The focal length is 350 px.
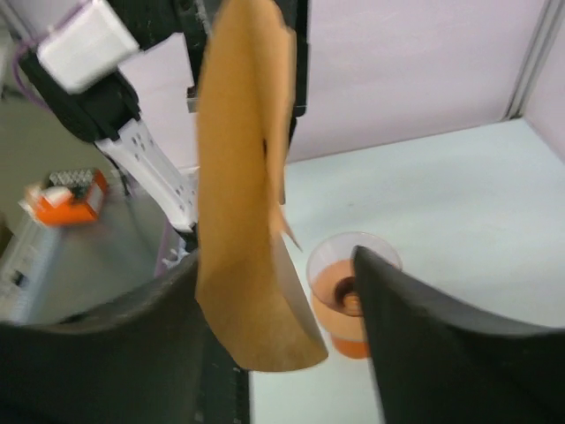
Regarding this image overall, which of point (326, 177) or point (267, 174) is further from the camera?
point (326, 177)

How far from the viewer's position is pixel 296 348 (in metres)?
0.129

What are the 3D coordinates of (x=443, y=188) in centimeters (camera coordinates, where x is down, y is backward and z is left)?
(-5.6, -74.5, -34.1)

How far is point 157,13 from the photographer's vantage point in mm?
276

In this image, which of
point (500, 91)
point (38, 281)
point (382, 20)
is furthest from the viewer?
point (500, 91)

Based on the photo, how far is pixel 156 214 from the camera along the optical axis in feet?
2.790

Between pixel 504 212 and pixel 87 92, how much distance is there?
0.744m

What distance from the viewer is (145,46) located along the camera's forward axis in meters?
0.313

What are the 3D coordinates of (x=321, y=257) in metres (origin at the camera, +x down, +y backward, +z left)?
(0.058, -0.465, -0.048)

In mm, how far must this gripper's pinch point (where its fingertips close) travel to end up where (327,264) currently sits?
344

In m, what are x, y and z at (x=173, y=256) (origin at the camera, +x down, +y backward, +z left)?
(0.093, -0.754, 0.247)

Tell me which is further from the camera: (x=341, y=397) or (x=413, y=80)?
(x=413, y=80)

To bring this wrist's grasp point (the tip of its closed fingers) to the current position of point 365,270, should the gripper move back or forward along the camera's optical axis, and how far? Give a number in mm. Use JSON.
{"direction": "back", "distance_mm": 22}

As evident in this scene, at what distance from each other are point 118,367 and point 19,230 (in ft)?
3.527

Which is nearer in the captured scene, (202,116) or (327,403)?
(202,116)

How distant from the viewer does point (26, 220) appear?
913 millimetres

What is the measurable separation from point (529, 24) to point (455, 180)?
35.9cm

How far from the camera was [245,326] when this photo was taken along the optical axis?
0.123 meters

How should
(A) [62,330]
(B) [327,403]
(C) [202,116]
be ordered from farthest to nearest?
(B) [327,403], (C) [202,116], (A) [62,330]

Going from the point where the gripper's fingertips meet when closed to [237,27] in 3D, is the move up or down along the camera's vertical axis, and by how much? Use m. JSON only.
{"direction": "up", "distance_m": 0.063}

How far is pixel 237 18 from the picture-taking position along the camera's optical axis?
0.276ft

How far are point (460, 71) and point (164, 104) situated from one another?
69.4 cm

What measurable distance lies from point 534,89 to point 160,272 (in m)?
0.953

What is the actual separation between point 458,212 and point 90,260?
0.817 m

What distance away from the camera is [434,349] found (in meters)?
0.069

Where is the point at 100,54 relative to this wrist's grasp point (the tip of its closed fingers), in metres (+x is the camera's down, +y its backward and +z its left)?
(-0.180, -0.200, 0.189)

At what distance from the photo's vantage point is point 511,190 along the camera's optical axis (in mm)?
712
